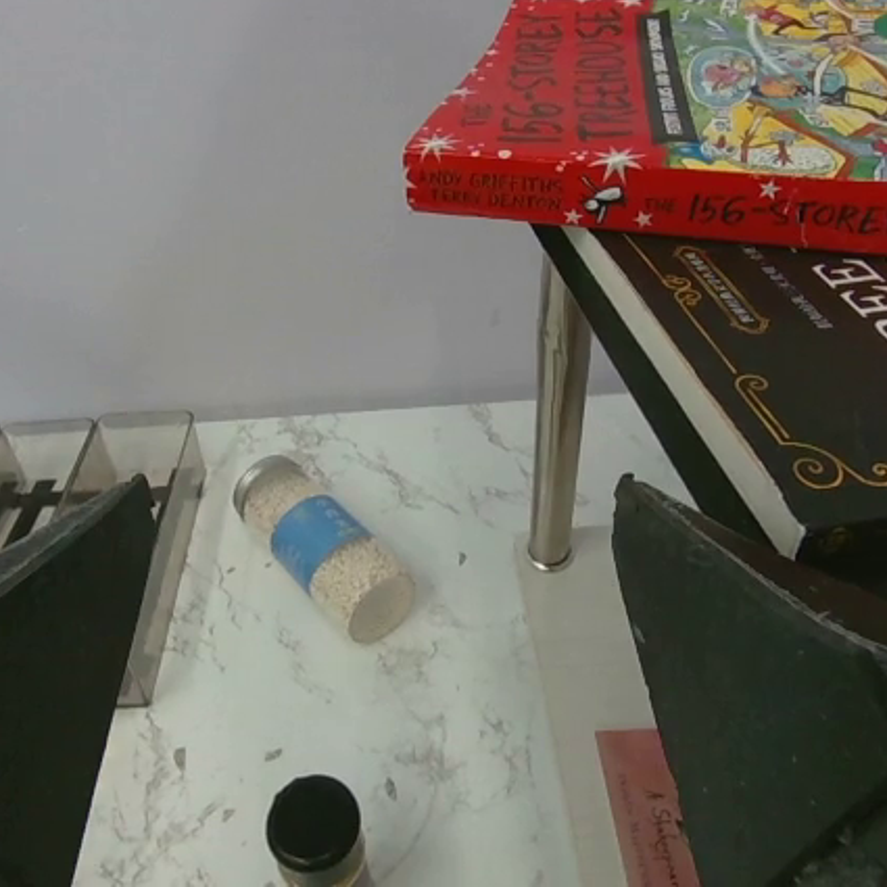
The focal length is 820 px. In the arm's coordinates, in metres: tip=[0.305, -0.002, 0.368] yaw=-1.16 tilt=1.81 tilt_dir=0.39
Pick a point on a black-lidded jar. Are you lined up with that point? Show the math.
Black-lidded jar: pixel (314, 829)
Where the gripper would land if it went straight down: below the image
Offset right in the image ≈ -0.051 m
Offset up in the image ≈ 0.063 m
Image right, in the arm's axes = (cos(yaw), sin(yaw)) = (cos(-1.16), sin(-1.16)) = (0.399, -0.917)
Image up, in the arm's axes = (-sin(yaw), cos(yaw)) = (0.917, 0.399)
Move = offset right × image right + offset up × image up = -0.051 × (0.399, -0.917) + 0.063 × (0.917, 0.399) = (0.037, 0.072) m
Target = tip + move = (0.305, -0.002) + (0.037, 0.072) = (0.342, 0.070) m
Distance to move = √(0.037² + 0.072²) = 0.081 m
Lined up (within 0.02 m)? 0.081 ≥ 0.02, so no
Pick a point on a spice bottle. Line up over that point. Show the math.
Spice bottle: pixel (322, 543)
Where the gripper would land if it went straight down: below the image
Offset right in the image ≈ -0.064 m
Offset up in the image ≈ 0.268 m
Image right, in the arm's axes = (cos(yaw), sin(yaw)) = (cos(-1.16), sin(-1.16)) = (0.399, -0.917)
Image up, in the arm's axes = (-sin(yaw), cos(yaw)) = (0.917, 0.399)
Move = offset right × image right + offset up × image up = -0.064 × (0.399, -0.917) + 0.268 × (0.917, 0.399) = (0.220, 0.166) m
Target = tip + move = (0.305, -0.002) + (0.220, 0.166) = (0.525, 0.164) m
Distance to move = √(0.220² + 0.166²) = 0.276 m
Lined up to begin with (within 0.02 m)? 0.276 ≥ 0.02, so no
